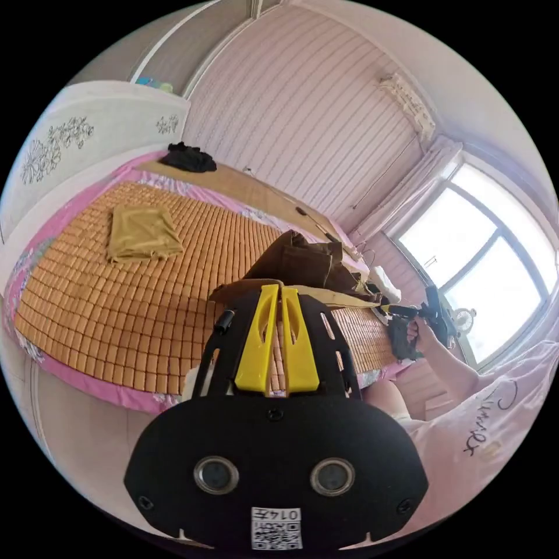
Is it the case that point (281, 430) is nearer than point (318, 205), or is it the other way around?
point (281, 430)

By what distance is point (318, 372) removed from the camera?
6.4 cm

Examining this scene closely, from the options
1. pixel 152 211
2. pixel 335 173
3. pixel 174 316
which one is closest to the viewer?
pixel 174 316

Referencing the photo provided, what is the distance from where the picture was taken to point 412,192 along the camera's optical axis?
59.49 inches

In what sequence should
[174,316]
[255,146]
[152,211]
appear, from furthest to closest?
[255,146] > [152,211] > [174,316]

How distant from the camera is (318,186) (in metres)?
1.755

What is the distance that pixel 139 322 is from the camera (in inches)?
10.77

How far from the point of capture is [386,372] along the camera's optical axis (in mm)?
672

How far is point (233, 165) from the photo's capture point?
4.752ft

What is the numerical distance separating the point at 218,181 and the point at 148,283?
3.299 feet

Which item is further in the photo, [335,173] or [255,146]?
[335,173]

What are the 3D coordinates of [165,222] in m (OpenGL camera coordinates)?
(-0.425, 0.223, -0.480)

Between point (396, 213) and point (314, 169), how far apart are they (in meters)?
1.233

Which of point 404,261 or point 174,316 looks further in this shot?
point 404,261

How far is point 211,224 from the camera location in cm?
64.1

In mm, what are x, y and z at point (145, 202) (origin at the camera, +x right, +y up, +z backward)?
(-582, 342, -494)

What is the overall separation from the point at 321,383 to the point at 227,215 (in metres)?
0.865

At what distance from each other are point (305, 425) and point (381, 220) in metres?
2.396

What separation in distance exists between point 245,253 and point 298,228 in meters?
0.655

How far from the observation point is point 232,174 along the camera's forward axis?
1248 mm

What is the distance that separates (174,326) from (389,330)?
112.3cm

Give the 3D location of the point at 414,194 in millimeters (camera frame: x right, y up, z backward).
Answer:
(1700, 1156, -1508)

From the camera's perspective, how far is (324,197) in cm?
187.4
